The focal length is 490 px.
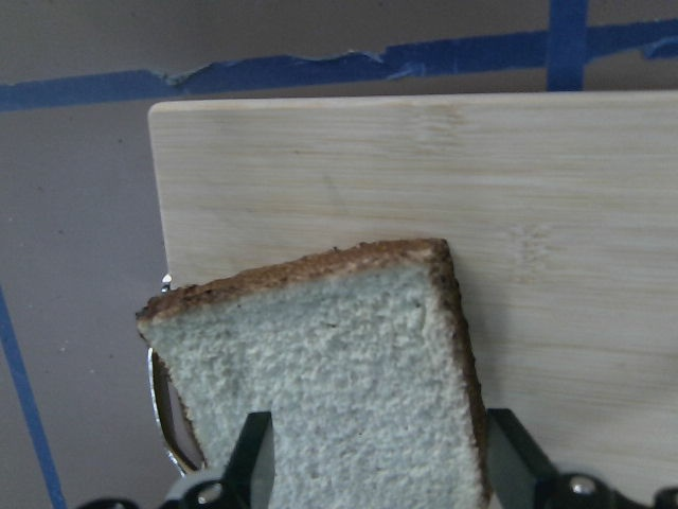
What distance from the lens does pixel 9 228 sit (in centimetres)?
22.4

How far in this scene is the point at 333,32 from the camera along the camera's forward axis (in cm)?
16.0

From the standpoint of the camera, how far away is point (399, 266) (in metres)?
0.139

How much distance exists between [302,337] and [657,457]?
12.9 cm

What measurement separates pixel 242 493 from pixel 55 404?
0.191 meters

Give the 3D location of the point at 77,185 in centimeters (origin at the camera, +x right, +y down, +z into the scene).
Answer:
(-11.1, -2.9, 20.7)

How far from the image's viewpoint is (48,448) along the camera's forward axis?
26.7cm

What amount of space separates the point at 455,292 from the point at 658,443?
92 millimetres

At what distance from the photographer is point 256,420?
14.5cm

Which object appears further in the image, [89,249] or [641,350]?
[89,249]

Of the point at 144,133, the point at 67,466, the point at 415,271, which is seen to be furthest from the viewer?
the point at 67,466

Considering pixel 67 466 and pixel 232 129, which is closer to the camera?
pixel 232 129

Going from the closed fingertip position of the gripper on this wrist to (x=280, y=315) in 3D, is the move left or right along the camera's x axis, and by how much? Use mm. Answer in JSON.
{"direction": "left", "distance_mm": 30}

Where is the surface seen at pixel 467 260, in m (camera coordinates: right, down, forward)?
(0.042, 0.002, 0.164)

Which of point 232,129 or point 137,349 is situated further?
point 137,349

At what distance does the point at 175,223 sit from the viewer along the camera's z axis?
0.189m

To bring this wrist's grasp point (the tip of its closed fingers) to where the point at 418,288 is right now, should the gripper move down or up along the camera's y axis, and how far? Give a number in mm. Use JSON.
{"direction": "up", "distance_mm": 48}

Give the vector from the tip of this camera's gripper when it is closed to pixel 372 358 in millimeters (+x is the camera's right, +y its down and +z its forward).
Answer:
(-2, -26, -11)

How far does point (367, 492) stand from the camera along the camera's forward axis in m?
0.164

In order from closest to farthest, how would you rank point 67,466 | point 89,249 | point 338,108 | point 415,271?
point 415,271 < point 338,108 < point 89,249 < point 67,466

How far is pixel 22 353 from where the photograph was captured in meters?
0.249

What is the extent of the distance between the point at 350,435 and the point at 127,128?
141mm

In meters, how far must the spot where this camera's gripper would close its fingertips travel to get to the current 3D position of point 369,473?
0.015

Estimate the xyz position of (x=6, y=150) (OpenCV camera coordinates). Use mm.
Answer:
(-144, -45, 211)

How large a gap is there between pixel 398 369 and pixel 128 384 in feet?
0.490

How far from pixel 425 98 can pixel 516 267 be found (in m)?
0.062

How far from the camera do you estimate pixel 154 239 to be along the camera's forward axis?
20.5cm
